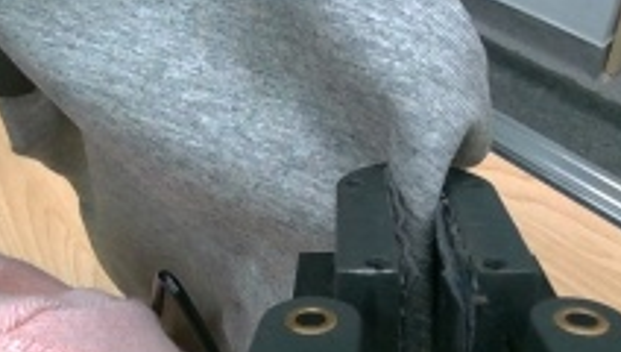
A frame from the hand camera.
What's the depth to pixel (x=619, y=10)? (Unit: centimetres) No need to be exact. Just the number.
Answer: 127
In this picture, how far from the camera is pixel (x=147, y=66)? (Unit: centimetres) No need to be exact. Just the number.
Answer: 13
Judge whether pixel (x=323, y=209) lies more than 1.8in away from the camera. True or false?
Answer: True
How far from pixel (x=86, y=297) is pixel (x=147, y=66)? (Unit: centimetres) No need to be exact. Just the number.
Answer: 6
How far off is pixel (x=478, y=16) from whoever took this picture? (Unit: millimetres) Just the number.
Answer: 1541
